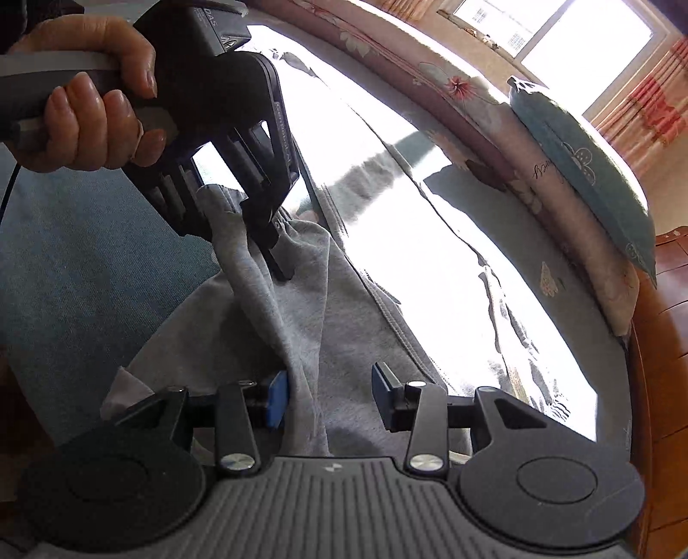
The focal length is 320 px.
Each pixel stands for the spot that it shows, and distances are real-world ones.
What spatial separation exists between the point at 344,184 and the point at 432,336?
22.1 cm

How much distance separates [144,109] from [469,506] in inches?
7.56

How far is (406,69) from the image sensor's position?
76.8 centimetres

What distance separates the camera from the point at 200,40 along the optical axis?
10.1 cm

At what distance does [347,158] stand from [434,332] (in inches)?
10.97

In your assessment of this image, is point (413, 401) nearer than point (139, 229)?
Yes

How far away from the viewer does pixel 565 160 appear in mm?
642

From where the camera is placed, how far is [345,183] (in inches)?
15.77

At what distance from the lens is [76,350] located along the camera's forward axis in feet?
0.55

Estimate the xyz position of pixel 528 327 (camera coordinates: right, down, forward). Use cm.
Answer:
(30.9, 4.7, 44.8)

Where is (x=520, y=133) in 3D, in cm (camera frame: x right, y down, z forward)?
(50.5, -45.4, 69.2)

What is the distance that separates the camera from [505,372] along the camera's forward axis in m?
0.35

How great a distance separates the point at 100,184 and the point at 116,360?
0.18 metres

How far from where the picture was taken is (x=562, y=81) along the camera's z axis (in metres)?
1.61

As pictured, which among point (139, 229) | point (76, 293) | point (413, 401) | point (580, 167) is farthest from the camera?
point (580, 167)

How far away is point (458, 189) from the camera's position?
1.912ft

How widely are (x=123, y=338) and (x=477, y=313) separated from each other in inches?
15.32

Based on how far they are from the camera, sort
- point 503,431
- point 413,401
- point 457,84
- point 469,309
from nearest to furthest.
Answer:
point 503,431 → point 413,401 → point 469,309 → point 457,84

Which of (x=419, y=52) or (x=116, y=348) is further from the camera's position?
(x=419, y=52)

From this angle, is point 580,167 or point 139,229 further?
point 580,167

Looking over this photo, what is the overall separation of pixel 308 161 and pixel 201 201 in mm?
249

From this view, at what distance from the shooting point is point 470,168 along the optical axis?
0.70 metres

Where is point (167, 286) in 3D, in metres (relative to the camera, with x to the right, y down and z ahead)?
(-0.133, -0.009, 0.227)
